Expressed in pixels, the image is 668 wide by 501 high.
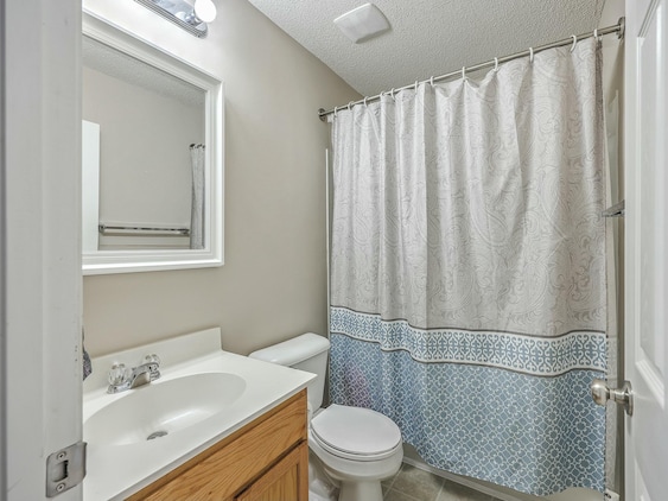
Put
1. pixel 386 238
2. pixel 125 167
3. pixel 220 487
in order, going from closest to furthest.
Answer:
pixel 220 487
pixel 125 167
pixel 386 238

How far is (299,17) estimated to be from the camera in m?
1.54

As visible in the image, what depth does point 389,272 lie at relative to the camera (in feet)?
5.33

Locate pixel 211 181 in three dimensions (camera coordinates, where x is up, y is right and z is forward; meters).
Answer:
(0.29, -0.51, 1.32)

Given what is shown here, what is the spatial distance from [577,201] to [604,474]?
1071mm

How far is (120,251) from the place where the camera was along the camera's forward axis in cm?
106

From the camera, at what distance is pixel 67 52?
383mm

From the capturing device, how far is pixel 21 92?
1.12 ft

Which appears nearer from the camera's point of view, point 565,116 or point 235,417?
point 235,417

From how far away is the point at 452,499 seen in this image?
1.52 m

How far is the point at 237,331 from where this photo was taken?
56.4 inches

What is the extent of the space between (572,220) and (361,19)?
133 cm

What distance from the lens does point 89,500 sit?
569 millimetres

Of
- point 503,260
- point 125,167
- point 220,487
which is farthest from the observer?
point 503,260

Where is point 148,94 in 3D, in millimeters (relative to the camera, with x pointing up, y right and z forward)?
(579, -684, 1170)

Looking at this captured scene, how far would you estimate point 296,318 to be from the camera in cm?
175

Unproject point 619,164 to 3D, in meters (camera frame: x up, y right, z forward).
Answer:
(0.32, 1.05, 1.08)

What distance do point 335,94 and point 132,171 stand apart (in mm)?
1382

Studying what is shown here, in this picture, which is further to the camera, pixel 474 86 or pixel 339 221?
pixel 339 221

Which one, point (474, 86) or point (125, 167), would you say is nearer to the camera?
point (125, 167)

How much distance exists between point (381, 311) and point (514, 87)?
1212mm

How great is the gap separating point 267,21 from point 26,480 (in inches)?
73.4

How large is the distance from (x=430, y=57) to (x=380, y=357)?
1.74 metres
